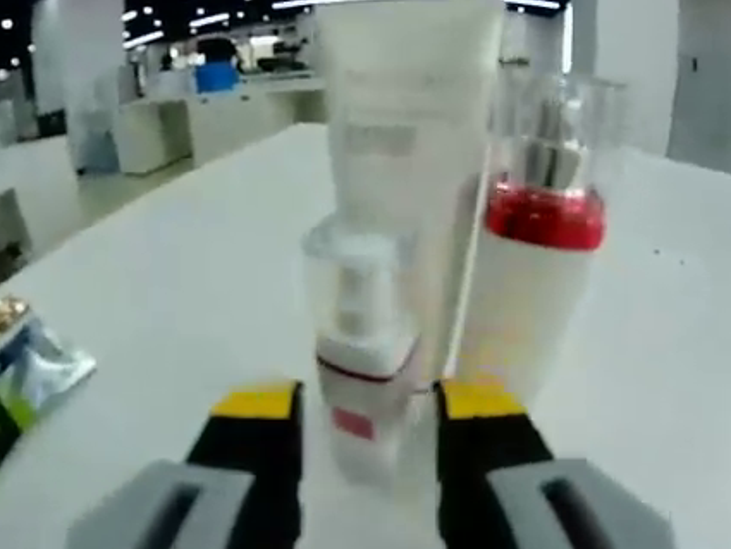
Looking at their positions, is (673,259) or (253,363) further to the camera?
(673,259)

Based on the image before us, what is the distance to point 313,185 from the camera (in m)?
0.49

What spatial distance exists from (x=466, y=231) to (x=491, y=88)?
0.04 metres

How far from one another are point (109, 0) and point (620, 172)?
5187 millimetres

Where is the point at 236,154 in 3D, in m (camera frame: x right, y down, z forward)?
(-0.260, -0.234, 0.657)

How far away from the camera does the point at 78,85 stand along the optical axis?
267.1 centimetres

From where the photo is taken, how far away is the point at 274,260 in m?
0.32

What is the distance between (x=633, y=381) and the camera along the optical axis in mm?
181

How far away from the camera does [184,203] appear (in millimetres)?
445

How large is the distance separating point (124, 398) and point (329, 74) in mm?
219

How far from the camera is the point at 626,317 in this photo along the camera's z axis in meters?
0.23

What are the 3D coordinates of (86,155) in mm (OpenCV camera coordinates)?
(-3232, -1223, 3057)

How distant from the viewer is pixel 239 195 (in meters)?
0.46

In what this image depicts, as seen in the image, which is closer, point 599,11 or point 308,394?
point 308,394

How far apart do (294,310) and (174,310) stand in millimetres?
100

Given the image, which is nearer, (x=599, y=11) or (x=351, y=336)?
(x=351, y=336)

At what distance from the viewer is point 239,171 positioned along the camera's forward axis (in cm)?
55.9

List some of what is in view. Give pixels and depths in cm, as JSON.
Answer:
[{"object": "small pump bottle", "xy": [360, 348], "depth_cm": 9.9}, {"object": "red-banded bottle", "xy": [539, 262], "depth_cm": 9.2}, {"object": "white tube", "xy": [406, 174], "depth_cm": 10.3}]
